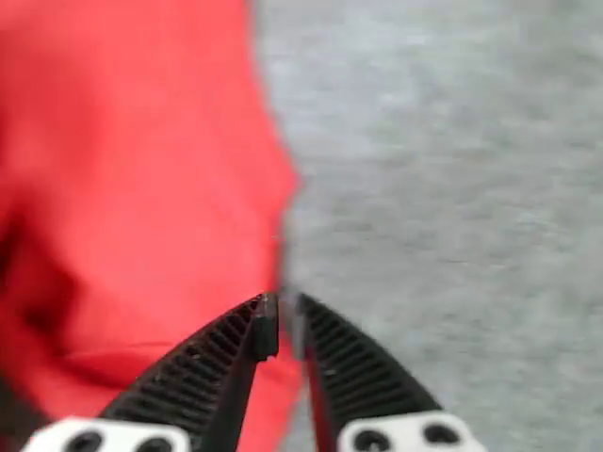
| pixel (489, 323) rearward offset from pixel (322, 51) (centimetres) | 2.2 |
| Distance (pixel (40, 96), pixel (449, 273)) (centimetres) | 14.5 |
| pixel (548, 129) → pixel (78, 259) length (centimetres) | 15.9 |
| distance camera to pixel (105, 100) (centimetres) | 13.5 |
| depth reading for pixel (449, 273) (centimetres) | 14.8 |
